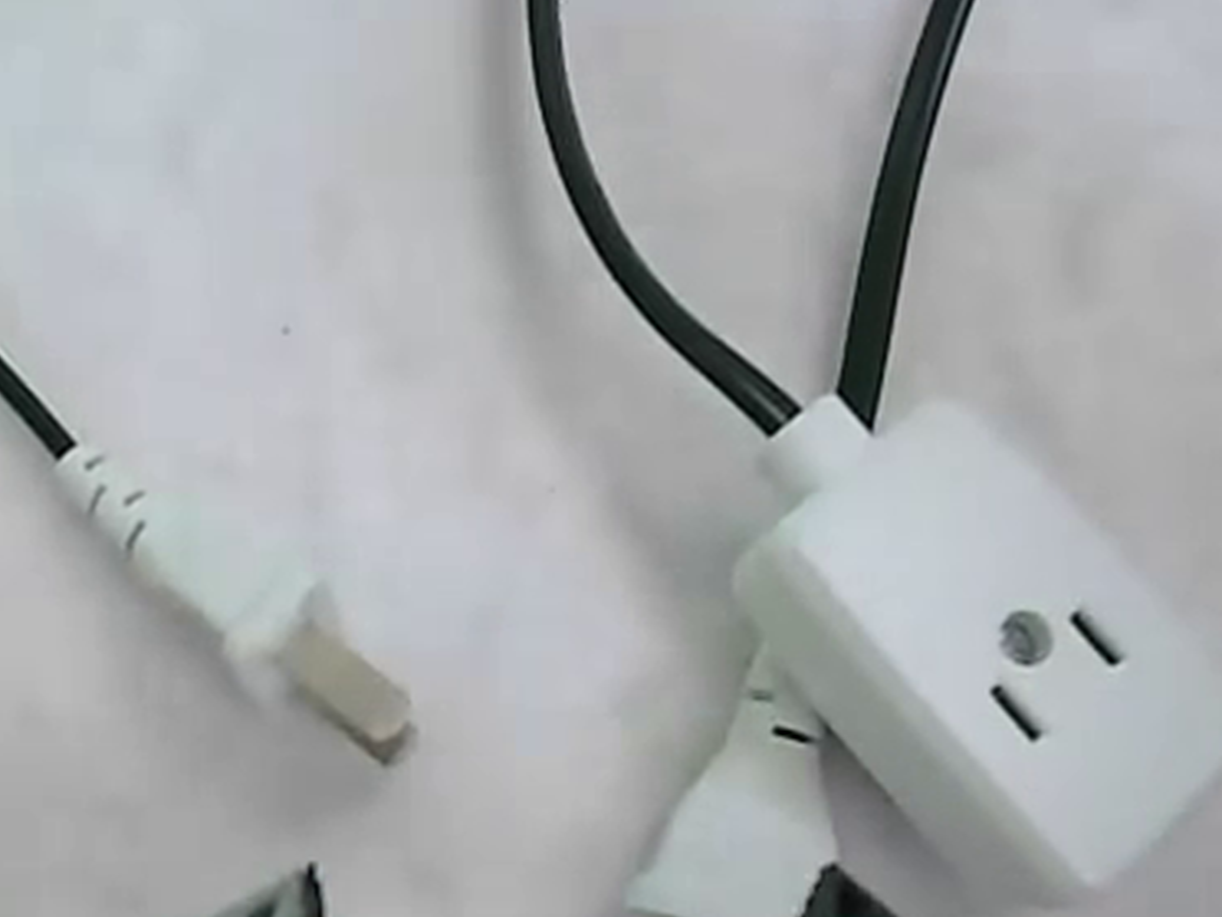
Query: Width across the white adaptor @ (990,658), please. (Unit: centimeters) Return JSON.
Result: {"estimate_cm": 3.4}
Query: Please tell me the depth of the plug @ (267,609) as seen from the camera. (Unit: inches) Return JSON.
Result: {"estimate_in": 6.3}
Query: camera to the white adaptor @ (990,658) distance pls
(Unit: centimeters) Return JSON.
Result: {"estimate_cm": 14.8}
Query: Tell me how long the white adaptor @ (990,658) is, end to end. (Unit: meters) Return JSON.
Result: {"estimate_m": 0.055}
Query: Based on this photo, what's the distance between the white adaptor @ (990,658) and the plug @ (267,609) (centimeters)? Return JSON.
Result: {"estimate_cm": 7.5}
